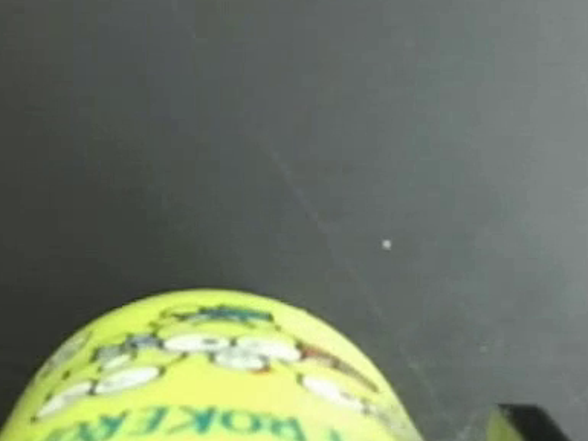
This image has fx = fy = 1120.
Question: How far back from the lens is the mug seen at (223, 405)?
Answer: 14.5cm.

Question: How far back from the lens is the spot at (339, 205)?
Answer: 21.1cm.

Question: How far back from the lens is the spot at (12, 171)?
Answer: 20.5cm.

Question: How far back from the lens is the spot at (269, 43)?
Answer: 20.5cm.

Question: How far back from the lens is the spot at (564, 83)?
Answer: 21.1cm.

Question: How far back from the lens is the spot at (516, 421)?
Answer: 16.5cm.

